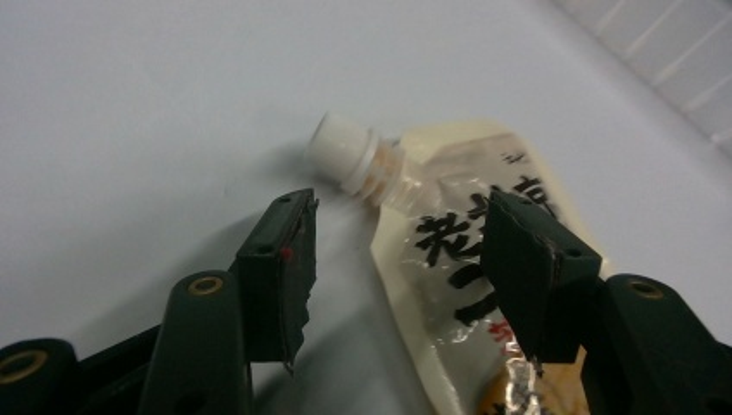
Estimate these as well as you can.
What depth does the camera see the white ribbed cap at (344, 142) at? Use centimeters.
11.1 centimeters
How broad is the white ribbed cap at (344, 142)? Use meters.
0.019 meters
